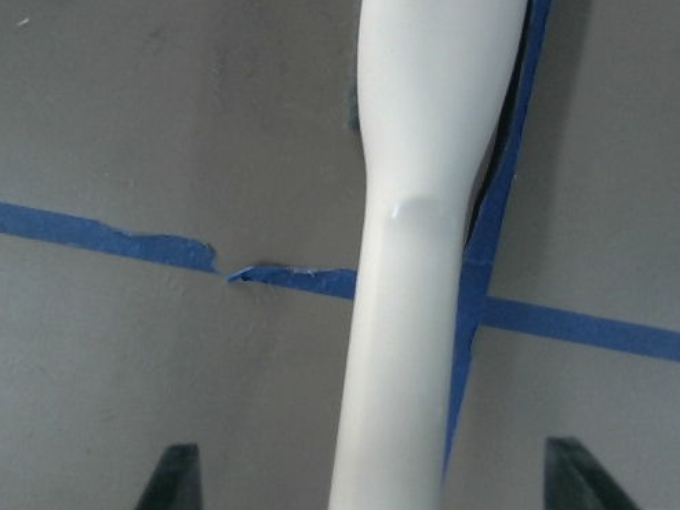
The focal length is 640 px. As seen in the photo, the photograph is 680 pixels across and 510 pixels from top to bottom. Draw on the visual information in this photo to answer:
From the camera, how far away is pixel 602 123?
7.91 inches

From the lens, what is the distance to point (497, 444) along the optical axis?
0.217m

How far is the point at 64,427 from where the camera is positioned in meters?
0.213

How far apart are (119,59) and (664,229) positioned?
0.180 metres

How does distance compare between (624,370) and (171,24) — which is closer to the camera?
(171,24)

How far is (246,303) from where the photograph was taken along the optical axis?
0.681 feet

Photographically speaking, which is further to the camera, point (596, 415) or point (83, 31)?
point (596, 415)

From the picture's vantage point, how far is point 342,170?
0.661ft

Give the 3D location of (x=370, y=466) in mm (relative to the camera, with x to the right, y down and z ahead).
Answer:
(6, 43, 131)

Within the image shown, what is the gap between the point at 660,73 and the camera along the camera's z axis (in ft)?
0.653

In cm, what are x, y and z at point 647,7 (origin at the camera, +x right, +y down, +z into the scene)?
(9.4, -7.6, 19.6)

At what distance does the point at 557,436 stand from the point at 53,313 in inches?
6.73

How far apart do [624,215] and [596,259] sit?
1.6 cm

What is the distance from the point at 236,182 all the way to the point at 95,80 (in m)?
0.054

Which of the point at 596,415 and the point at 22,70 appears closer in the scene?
the point at 22,70

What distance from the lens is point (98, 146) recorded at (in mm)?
198

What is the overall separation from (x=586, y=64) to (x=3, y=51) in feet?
0.592

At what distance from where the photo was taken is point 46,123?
0.197 meters

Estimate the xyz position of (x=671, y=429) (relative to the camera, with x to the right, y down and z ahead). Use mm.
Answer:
(110, 58, 218)

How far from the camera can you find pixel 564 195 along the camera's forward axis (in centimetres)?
20.4
